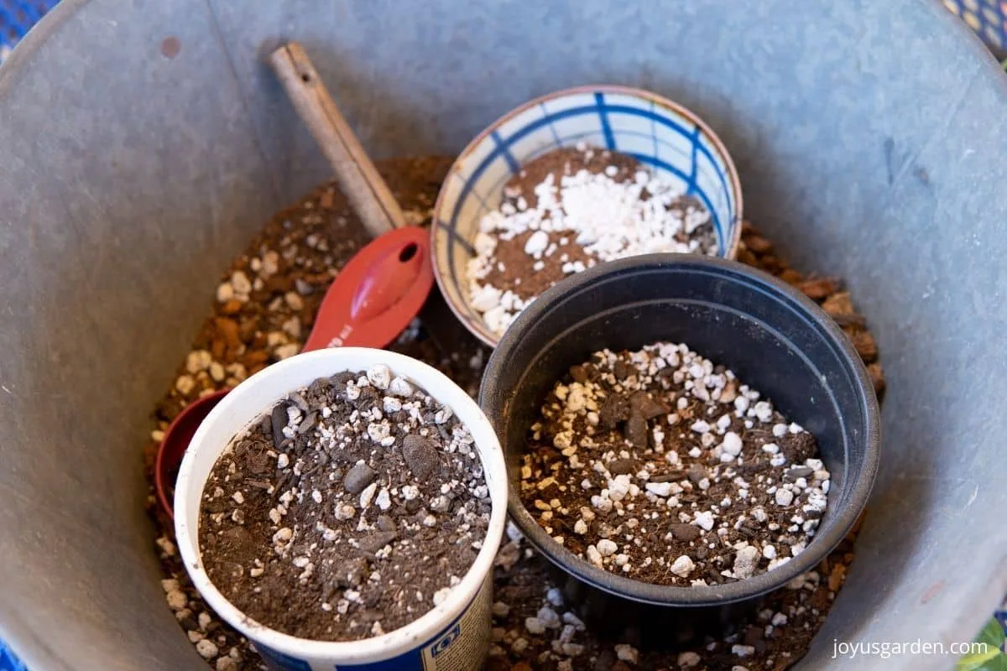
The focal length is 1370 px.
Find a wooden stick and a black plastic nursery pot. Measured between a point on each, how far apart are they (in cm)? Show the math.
Wooden stick: at (337, 141), depth ~ 58.0 cm
Black plastic nursery pot: at (721, 336), depth ~ 53.5 cm
Difference across the image ~ 17.6 cm
Depth difference = 58.0 - 53.5 = 4.5 cm
Total distance = sqrt(difference across the image**2 + depth difference**2) = sqrt(17.6**2 + 4.5**2) = 18.2 cm
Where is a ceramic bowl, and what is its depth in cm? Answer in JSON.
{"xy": [573, 127], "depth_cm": 60.1}
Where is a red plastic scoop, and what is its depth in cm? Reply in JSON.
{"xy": [336, 325], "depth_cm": 57.8}
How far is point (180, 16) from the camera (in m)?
0.539
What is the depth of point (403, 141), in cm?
63.6
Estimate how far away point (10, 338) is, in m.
0.479
